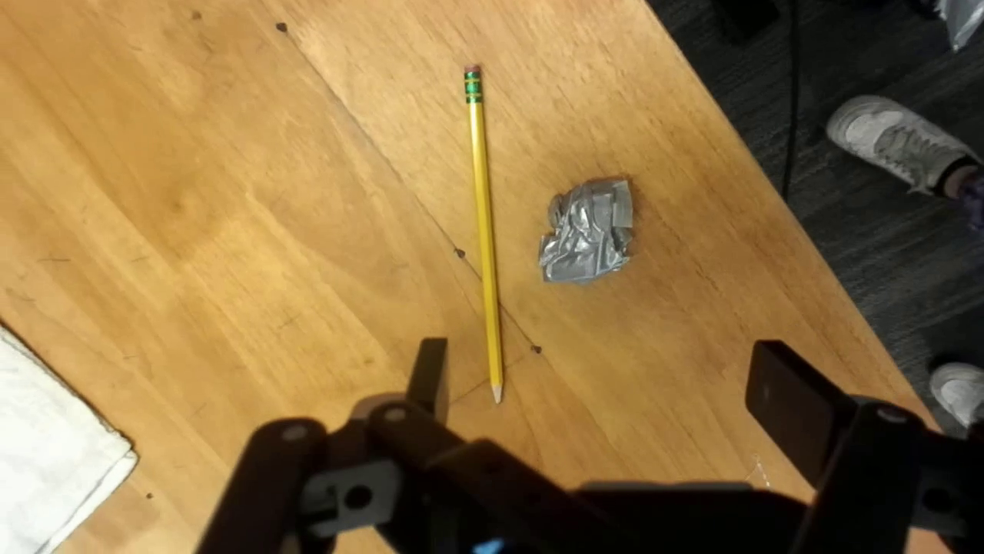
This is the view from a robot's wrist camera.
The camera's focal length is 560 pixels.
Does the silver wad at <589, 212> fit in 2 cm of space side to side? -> nope
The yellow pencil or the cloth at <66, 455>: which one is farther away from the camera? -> the cloth
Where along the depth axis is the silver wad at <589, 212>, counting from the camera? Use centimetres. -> 26.6 cm
